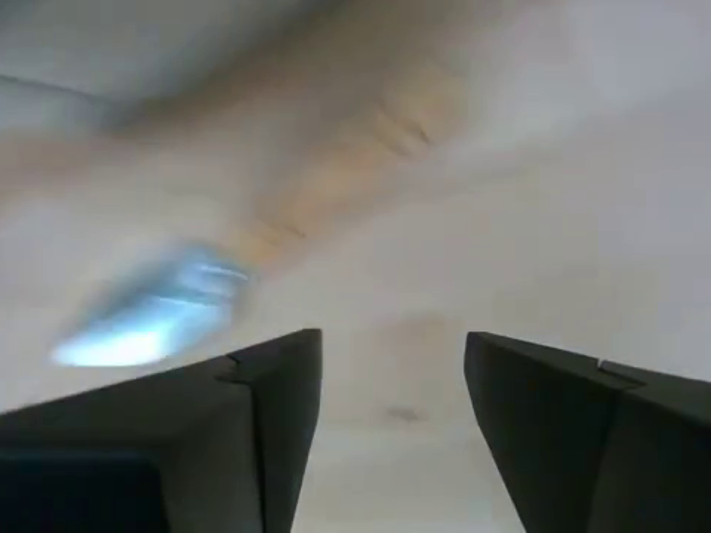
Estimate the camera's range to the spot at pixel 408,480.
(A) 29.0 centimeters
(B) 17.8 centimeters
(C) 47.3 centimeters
B

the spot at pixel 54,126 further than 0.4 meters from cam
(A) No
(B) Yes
A

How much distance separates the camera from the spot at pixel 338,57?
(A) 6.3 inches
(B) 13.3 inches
A

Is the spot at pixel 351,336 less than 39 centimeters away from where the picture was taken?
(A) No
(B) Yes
B

